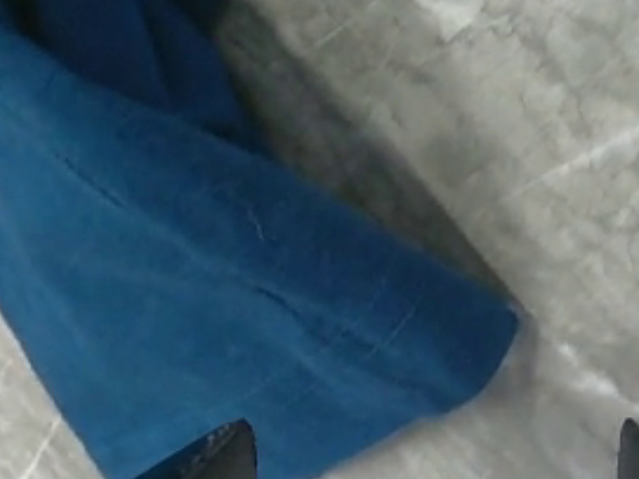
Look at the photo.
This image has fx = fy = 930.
**Question:** What's the distance from my viewpoint to the surface at column 336, row 248 in inches? No need to be exact. Don't use digits.
**Answer:** six inches

**Question:** How far away from the viewer does the surface at column 423, row 428 sit in inches? No need to be exact. Don't use digits.
**Answer:** seven inches

**Question:** Looking at this photo, is the surface at column 562, row 189 or the surface at column 343, row 399 farther from where the picture was taken?
**Answer:** the surface at column 343, row 399

**Question:** How far does the camera sit from the surface at column 637, row 258 in inches? No need to be exact. Don't use digits.
**Answer:** five inches

**Question:** How far is the surface at column 336, row 248 located from the surface at column 423, row 428 in inches? No need to be exact. Don't use digits.
**Answer:** two inches

**Question:** What is the depth value of the surface at column 470, row 291 in inches? No need to be exact. Don't use digits.
**Answer:** six inches

**Question:** The surface at column 435, row 74 is how far from the camera in inches? No need to be exact. Don't use digits.
**Answer:** six inches

**Question:** If you measured straight from the surface at column 562, row 189 to the surface at column 343, row 399 with a ruler, what would you get in inches? No need to be exact. Don't use digits.
**Answer:** two inches

